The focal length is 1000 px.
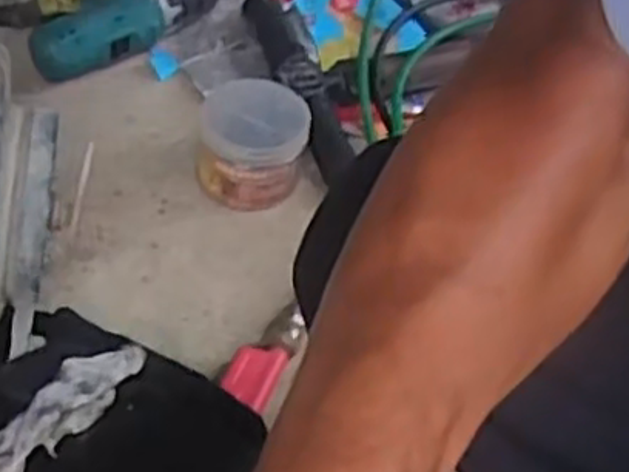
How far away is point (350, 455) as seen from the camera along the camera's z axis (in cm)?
27.8

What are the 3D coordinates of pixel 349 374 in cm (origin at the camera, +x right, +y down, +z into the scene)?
(0.9, 4.0, 29.6)

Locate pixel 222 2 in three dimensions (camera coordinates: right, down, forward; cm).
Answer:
(-8.8, -21.6, 94.3)

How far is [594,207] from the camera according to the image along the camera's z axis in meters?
0.347

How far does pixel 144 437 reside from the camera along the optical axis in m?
0.596

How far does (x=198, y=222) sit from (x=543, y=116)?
47.9 centimetres

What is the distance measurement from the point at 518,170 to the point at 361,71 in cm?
57.6

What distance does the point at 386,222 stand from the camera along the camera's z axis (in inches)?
13.29

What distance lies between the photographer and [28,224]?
1.839ft

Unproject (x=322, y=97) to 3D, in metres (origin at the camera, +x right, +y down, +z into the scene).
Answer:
(0.004, -0.115, 0.864)

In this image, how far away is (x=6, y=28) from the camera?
35.62 inches

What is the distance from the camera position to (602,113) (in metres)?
0.337

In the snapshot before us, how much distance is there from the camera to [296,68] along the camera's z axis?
0.862 metres

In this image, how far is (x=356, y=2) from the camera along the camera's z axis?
0.985 metres
